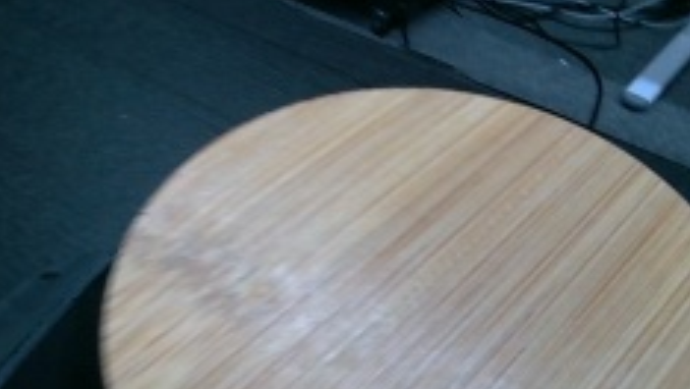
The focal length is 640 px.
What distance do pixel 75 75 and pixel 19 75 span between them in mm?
52

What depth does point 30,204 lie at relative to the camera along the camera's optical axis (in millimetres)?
480

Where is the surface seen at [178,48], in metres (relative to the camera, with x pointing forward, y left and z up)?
(0.634, 0.164, 0.143)

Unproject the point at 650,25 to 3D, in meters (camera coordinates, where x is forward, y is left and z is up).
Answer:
(2.084, -0.963, 0.533)

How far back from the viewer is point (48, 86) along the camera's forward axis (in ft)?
1.916

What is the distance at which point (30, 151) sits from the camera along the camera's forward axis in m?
0.522

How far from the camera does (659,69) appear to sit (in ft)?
6.048

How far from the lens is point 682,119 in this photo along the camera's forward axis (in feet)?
5.739

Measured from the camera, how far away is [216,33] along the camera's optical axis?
653mm

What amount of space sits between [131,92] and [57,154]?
95mm

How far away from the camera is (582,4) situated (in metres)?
2.135

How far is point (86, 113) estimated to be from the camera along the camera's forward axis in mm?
559

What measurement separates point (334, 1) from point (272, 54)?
1368 millimetres

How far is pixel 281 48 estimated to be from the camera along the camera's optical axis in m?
0.639

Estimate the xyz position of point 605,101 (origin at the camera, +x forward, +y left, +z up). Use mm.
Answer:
(1788, -711, 251)
